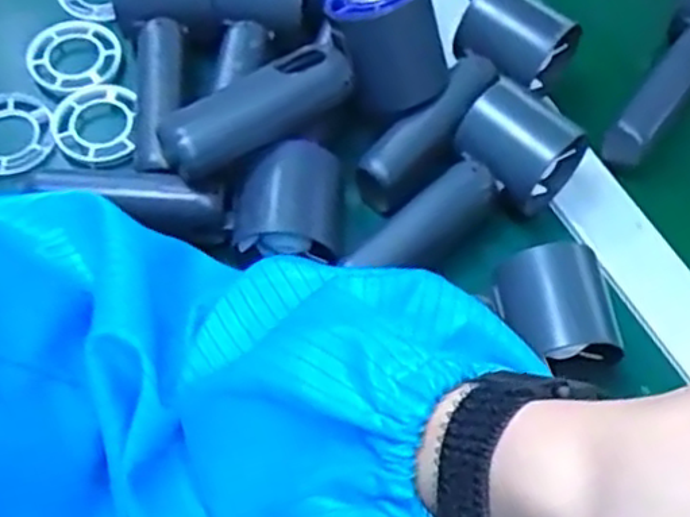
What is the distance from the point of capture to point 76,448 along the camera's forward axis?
280 millimetres

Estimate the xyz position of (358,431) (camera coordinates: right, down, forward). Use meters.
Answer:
(0.004, 0.047, 0.227)

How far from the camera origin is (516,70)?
0.458 meters

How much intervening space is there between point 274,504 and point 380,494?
0.039 meters

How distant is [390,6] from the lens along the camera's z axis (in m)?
0.408

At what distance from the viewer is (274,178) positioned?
414 millimetres

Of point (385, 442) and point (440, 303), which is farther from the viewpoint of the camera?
point (440, 303)

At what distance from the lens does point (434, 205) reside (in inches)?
16.52

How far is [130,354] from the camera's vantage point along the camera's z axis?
0.284 meters

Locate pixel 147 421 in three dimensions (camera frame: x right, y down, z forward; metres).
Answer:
(-0.065, 0.054, 0.280)

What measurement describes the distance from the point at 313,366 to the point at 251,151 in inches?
7.83

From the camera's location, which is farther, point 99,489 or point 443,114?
point 443,114

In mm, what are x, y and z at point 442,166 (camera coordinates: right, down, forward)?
(51, -48, 434)

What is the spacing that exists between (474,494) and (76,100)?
36.1cm

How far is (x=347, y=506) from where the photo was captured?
0.234 m

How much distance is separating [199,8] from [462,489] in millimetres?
351

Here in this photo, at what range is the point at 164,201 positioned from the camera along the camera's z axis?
0.415 m

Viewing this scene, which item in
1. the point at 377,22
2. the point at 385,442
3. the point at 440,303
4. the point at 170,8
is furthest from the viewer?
the point at 170,8

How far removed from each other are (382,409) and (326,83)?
22.6 cm

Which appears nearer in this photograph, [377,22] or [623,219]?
[377,22]

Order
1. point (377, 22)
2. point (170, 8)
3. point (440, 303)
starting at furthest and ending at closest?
1. point (170, 8)
2. point (377, 22)
3. point (440, 303)

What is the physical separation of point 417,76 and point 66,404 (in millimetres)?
244

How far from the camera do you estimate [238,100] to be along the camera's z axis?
40.8cm
